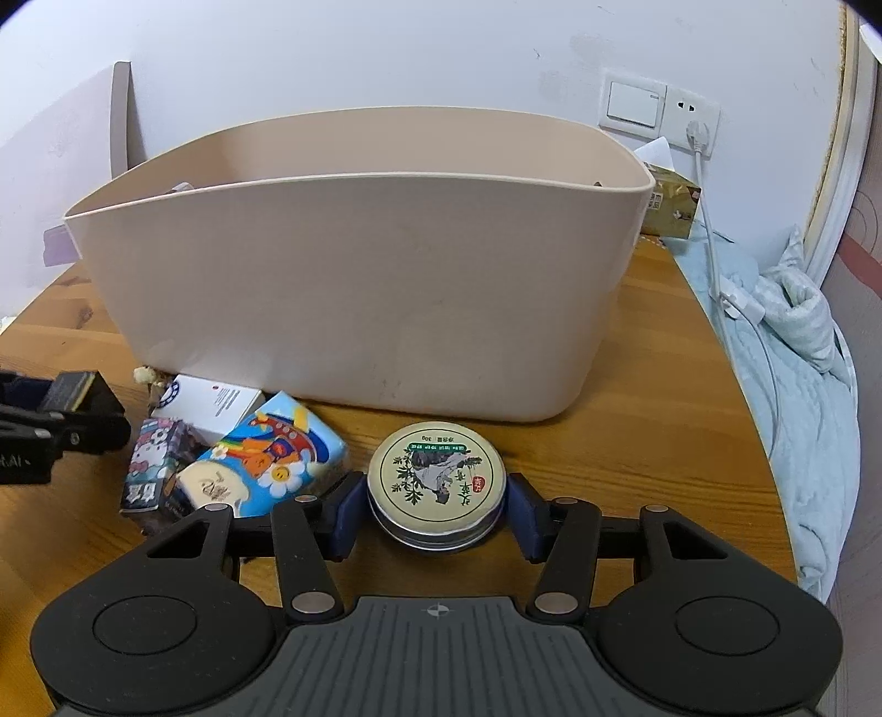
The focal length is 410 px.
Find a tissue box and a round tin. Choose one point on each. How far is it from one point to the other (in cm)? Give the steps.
Tissue box: at (672, 210), depth ≈ 35.3 cm
Round tin: at (436, 481), depth ≈ 13.2 cm
Gap across the image ≈ 32.9 cm
Depth gap = 35.3 - 13.2 = 22.1 cm
Distance = √(gap across the image² + depth gap²) = √(32.9² + 22.1²) = 39.6 cm
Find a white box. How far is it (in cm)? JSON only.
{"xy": [213, 407], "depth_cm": 18.3}
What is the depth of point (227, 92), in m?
0.466
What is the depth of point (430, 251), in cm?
12.2
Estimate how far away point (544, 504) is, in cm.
10.6
